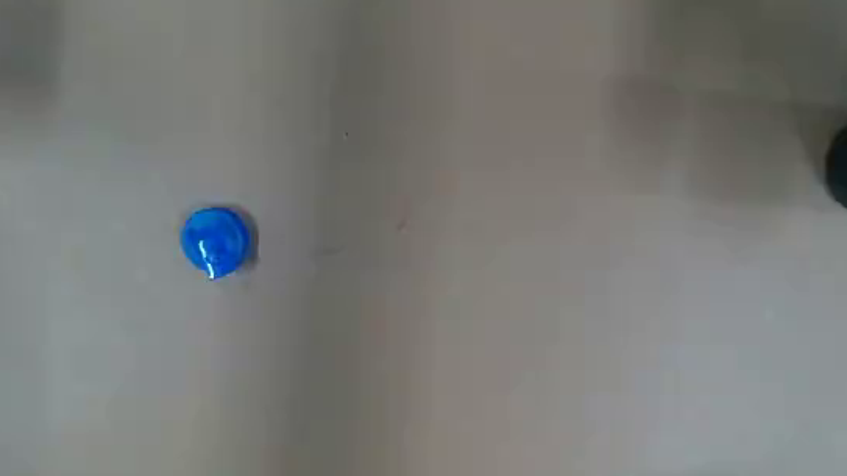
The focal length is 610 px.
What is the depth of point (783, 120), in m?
0.549
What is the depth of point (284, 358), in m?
0.597
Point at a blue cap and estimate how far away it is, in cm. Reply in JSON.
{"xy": [216, 242], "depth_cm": 54.5}
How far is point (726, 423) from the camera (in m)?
0.589
